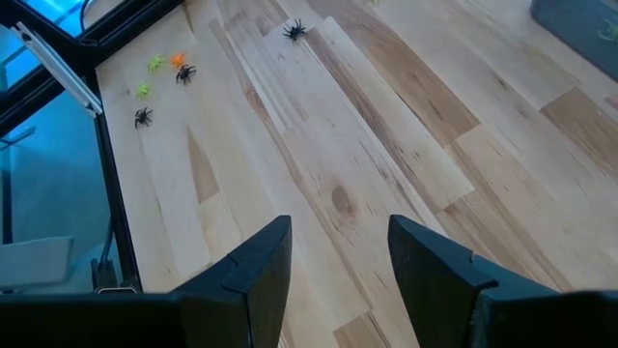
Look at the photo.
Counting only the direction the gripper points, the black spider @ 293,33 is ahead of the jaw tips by 359 mm.
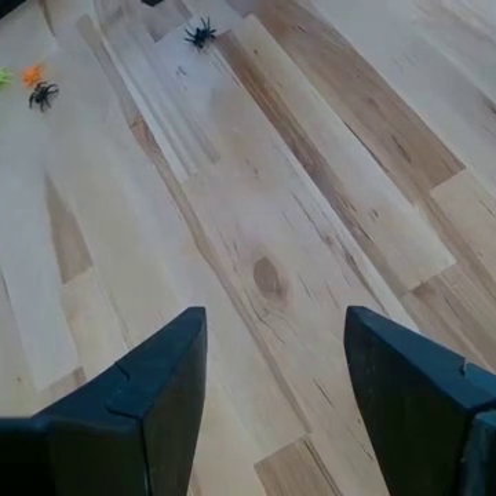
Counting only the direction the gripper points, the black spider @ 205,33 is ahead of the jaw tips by 357 mm.
